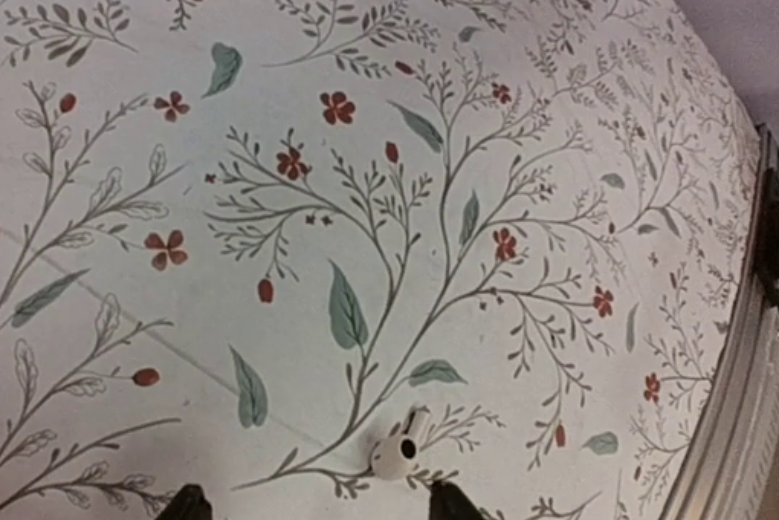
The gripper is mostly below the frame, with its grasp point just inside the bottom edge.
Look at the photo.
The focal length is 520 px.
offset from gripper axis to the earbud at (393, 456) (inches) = 1 right, 2 down
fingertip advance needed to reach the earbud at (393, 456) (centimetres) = 5
